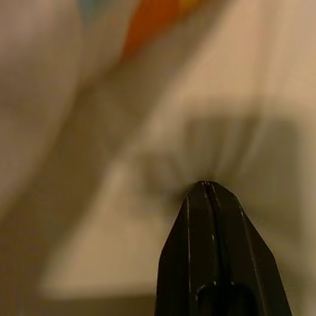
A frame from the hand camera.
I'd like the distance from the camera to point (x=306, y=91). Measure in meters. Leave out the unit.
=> 0.103
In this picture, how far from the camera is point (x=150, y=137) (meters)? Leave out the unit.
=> 0.109
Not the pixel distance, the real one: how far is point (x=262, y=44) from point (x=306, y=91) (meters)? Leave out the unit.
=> 0.024
